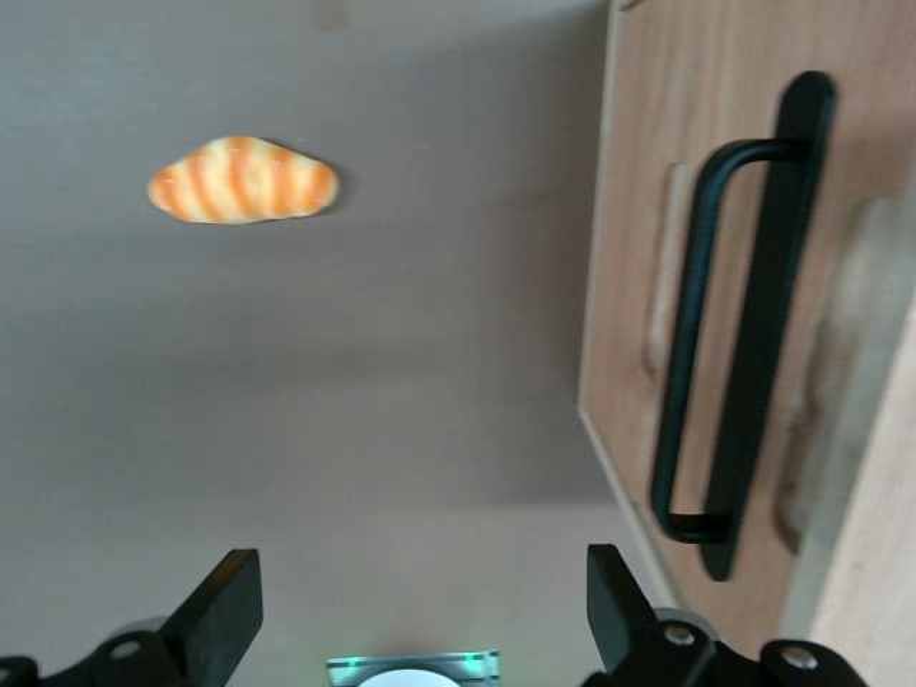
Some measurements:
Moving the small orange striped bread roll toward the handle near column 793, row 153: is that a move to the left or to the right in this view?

right

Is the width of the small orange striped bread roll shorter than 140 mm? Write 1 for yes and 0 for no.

1

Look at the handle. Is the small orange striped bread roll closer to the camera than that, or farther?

farther

